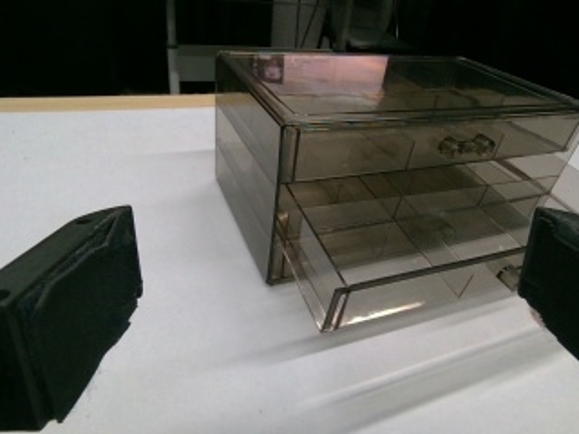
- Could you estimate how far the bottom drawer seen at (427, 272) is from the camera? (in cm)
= 17.1
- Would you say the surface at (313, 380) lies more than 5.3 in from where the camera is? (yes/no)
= yes
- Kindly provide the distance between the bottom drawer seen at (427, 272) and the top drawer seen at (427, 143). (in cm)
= 8.5
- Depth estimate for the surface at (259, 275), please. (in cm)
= 24.6
